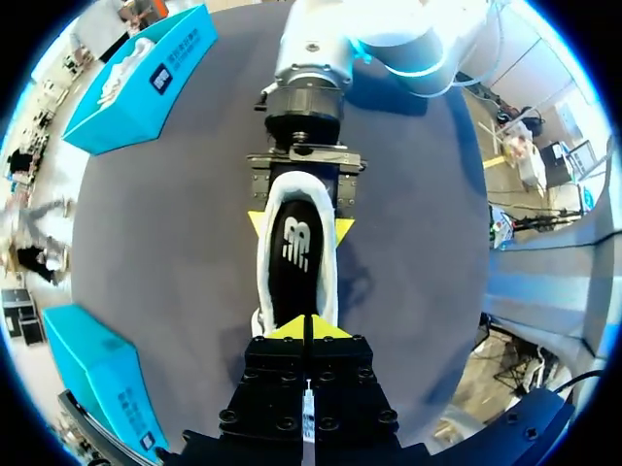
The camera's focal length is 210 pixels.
### How far from the camera would you say point (252, 314) is? Spell it out.
Two hundred sixty-one millimetres

### Calculate the distance from point (167, 106) to point (223, 159). Spell it out.
Two hundred eight millimetres

### Depth of point (191, 139) from the viewer? Spell it out.
Two hundred eighty-two millimetres

### Quick check: how far is point (252, 314) from point (402, 385)? Spell it out.
Two hundred seventy-five millimetres

### Looking at this photo, what's the depth of point (223, 159)? Spell it out.
Two hundred seventy-nine millimetres

### If I'm looking through this camera, how far away is point (445, 353)? Spell it out.
Two hundred fifty-five millimetres

